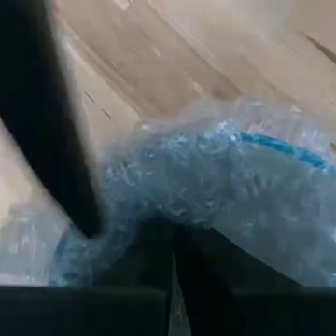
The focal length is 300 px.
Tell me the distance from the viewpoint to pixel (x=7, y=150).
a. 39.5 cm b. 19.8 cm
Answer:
b.
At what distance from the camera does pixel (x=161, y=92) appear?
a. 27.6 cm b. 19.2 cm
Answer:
b.
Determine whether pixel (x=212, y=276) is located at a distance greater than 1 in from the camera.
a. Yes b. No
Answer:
a.
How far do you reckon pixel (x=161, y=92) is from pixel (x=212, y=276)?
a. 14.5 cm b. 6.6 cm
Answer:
a.
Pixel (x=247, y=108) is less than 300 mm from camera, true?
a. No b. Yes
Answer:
b.
